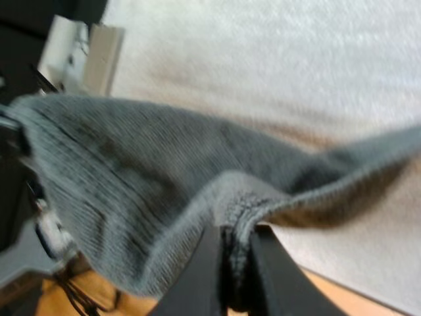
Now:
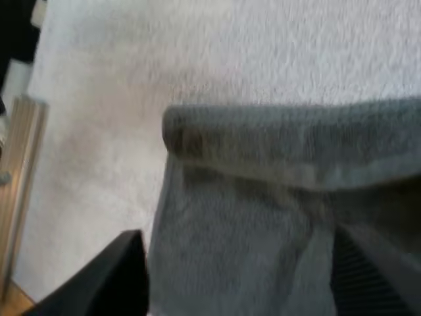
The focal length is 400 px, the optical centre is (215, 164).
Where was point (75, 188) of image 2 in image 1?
[153, 88]
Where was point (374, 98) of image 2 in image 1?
out of view
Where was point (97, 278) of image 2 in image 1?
on the gripper
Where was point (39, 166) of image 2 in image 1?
[117, 77]
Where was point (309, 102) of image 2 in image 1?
out of view
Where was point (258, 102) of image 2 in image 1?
out of view
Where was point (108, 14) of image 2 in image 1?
out of view
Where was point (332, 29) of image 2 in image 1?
out of view
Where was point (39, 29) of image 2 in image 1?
out of view
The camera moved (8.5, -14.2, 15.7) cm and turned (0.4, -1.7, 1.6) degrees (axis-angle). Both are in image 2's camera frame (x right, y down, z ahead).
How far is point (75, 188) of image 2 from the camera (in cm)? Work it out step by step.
Match in image 1: (153, 88)
Lens distortion: small
Without the rotation = (153, 88) rotated by (-0.4, 1.7, -1.6) degrees = (163, 93)
Parallax in y = 93 - 188 = -95 px
Pixels from centre = 93 - 164 = -71 px
Depth = (focal length * move down - pixels from centre * move ahead) / parallax = (400 * (-14.2) - (-71) * 15.7) / (-95) = (-5680 - (-1114.7)) / (-95) = -4565.3 / (-95) = 48.1 cm
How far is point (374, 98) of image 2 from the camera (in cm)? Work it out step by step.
Match in image 1: out of view, so can't triangulate
Estimated depth ≈ 26.4 cm
